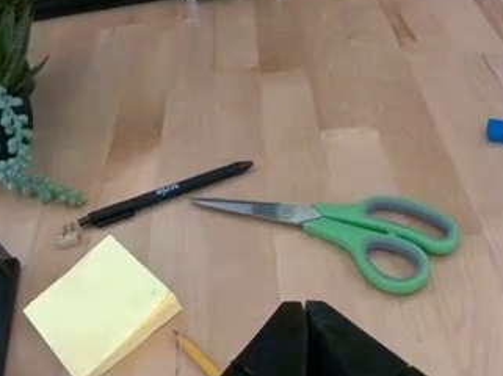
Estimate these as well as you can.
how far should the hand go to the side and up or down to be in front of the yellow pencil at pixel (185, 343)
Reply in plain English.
Aiming the tool tip at the yellow pencil at pixel (185, 343) without moving forward requires 5.4 cm left and 11.4 cm down.

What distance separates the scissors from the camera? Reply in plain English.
From the look of it, the scissors are 35.2 cm from the camera.

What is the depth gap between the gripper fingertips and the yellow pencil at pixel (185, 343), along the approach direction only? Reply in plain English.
The along-axis distance from the fingertips to the yellow pencil at pixel (185, 343) works out to 17.7 cm.

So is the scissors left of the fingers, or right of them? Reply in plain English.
Measured against the claw, the scissors lie right.

